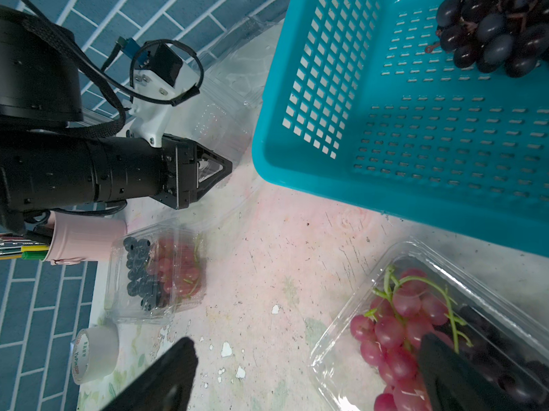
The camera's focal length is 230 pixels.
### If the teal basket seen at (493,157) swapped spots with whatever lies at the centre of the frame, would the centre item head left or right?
Right

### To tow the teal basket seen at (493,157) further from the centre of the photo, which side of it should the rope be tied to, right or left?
Right

